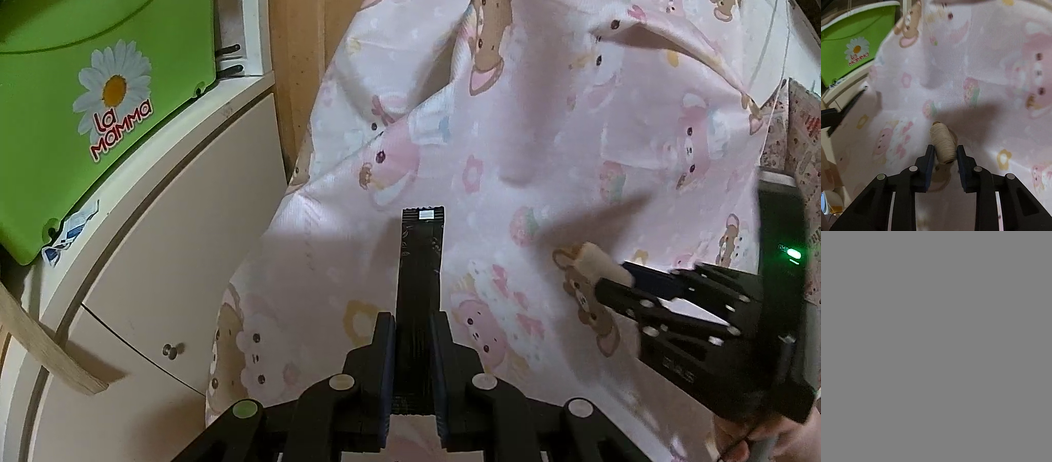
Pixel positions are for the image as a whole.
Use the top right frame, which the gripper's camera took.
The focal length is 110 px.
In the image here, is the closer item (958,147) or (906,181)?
(906,181)

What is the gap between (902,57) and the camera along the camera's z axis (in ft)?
0.492

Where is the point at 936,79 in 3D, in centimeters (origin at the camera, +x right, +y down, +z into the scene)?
(-0.1, -5.0, 14.7)

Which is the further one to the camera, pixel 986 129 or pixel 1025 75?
pixel 986 129

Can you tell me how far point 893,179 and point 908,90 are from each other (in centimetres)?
14.5

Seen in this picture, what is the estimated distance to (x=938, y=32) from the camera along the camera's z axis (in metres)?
0.098

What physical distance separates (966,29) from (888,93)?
16.0 centimetres

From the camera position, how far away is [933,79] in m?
0.150

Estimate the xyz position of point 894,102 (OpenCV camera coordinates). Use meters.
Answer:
(-0.077, -0.024, 0.191)

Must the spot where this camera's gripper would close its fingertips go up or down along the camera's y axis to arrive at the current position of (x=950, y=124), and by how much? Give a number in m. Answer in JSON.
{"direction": "up", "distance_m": 0.028}

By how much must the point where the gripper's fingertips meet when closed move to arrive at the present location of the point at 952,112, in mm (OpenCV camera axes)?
(10, -46, 22)

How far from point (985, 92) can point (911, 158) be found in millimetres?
126

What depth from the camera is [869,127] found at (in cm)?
17.8

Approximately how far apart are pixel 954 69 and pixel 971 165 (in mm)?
104

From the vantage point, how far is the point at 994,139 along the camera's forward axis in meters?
0.128

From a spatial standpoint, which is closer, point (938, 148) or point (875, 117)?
point (938, 148)

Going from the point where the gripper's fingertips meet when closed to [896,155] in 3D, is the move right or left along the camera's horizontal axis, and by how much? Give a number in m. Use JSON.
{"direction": "left", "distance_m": 0.070}

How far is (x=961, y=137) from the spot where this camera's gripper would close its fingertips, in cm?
4.1

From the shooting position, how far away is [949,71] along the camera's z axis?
0.409ft

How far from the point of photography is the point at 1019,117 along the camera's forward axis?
0.283 feet

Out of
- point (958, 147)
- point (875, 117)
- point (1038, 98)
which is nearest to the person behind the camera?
point (1038, 98)

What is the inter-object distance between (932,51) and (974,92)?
7.3cm

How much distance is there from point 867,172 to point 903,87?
150 millimetres

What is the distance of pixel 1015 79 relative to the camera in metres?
0.073

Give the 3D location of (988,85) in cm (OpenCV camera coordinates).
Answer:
(5.1, -3.0, 9.6)

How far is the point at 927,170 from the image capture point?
7.7 cm

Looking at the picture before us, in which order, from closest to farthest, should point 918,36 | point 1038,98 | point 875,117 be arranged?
point 1038,98 < point 918,36 < point 875,117
